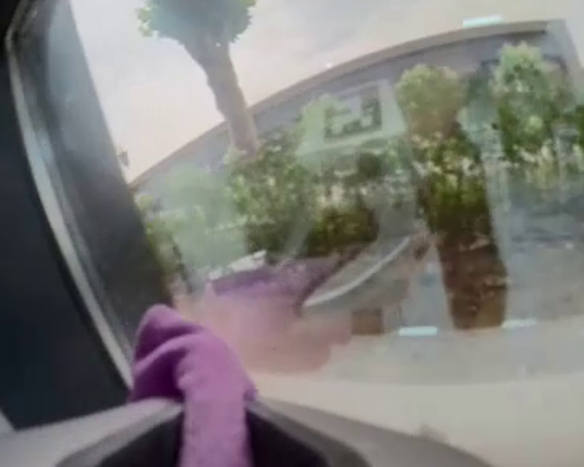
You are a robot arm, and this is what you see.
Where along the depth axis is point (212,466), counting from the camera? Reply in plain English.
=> Looking through the camera, point (212,466) is about 0.060 meters away.
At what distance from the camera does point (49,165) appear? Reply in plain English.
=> The distance from the camera to point (49,165) comes out to 0.152 meters.
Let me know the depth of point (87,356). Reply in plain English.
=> The camera is separated from point (87,356) by 0.153 meters.
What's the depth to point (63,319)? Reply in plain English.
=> Point (63,319) sits 0.141 meters from the camera.
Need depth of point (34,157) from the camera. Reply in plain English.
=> The distance between the lens and point (34,157) is 0.139 meters.
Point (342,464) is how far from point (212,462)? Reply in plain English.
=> The segment joining point (212,462) and point (342,464) has a length of 0.048 meters.
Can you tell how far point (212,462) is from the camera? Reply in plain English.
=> Relative to the camera, point (212,462) sits at a depth of 0.061 meters.
